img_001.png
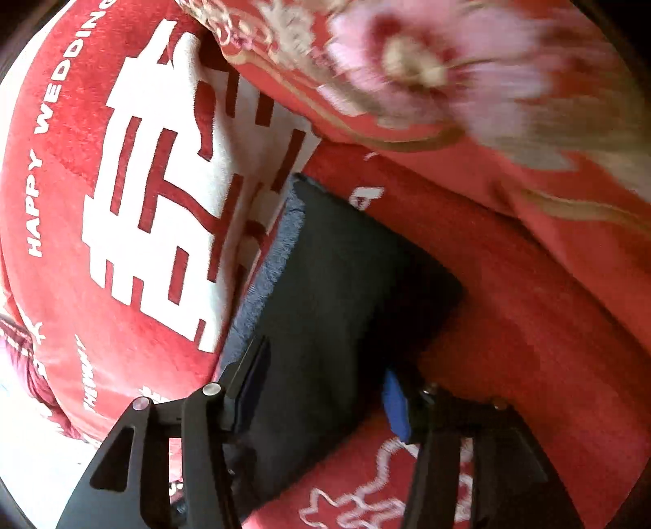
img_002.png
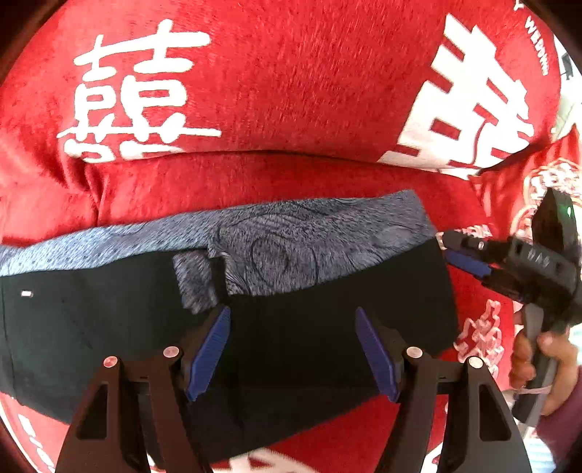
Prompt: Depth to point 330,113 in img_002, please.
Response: 166 mm

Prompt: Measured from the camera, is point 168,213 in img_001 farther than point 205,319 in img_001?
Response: No

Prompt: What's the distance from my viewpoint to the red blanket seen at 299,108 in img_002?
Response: 158 mm

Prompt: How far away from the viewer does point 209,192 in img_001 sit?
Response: 224 mm

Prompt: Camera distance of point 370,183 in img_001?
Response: 152 mm

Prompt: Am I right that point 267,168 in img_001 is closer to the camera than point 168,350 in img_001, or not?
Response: Yes

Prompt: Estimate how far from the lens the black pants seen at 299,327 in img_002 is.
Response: 166 mm

